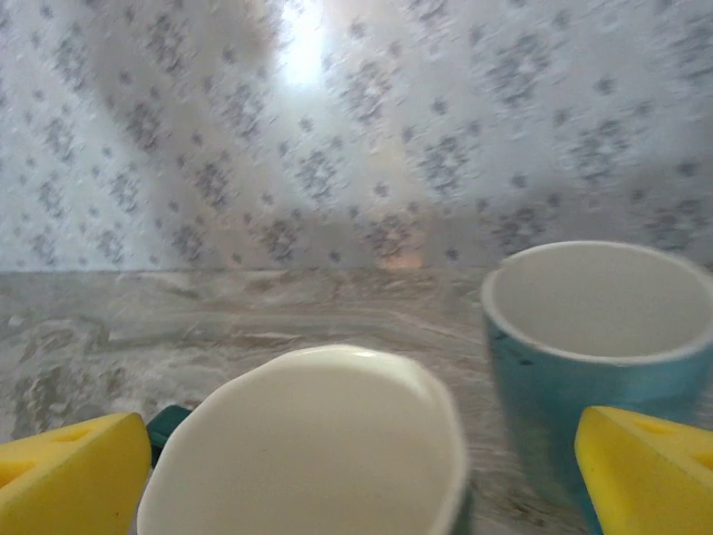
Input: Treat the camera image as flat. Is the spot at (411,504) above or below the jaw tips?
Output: Below
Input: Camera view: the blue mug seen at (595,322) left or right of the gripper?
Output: Right
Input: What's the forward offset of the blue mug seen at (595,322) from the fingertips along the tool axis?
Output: Approx. 3.5 inches
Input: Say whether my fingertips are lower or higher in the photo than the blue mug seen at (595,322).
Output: Lower
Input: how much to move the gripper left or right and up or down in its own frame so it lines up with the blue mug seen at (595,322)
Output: Right 4.0 inches, down 1.2 inches
